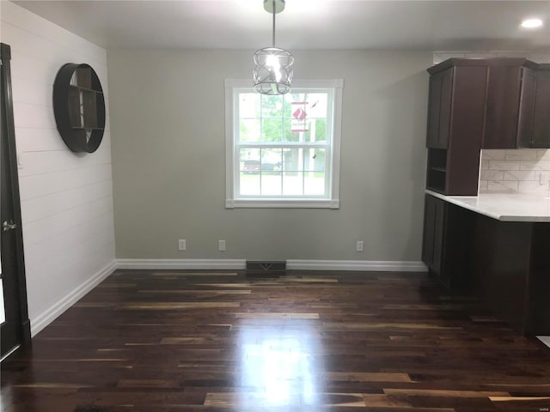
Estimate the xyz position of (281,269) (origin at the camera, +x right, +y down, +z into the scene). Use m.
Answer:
(0.07, 0.73, 4.80)

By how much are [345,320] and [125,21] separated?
3.06 metres

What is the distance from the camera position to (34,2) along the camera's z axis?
2.91m

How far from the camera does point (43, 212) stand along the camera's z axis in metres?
3.29

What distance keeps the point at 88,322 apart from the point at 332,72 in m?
3.39

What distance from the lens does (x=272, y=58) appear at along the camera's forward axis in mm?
2900

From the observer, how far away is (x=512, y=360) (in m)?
2.88

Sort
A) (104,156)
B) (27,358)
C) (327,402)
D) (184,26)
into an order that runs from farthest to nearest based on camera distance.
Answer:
(104,156) → (184,26) → (27,358) → (327,402)

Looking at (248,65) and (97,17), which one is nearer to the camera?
(97,17)

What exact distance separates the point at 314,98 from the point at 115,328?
306 centimetres

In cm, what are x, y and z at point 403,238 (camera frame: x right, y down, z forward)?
(146, 37, 479)

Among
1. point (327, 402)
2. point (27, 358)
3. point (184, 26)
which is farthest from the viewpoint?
point (184, 26)

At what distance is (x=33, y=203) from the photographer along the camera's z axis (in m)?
3.15

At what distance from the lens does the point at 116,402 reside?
240 cm

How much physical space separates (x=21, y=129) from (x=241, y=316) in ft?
7.18

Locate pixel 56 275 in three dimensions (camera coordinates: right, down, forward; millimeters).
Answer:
(-1830, 579, 3523)

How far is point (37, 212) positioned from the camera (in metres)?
3.20

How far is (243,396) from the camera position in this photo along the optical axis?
245 centimetres

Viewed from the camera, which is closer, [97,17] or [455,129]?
[97,17]

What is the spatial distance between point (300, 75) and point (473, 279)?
2731 millimetres

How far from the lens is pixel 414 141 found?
4625mm

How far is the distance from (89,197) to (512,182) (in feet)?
14.6

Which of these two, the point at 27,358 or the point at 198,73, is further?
the point at 198,73
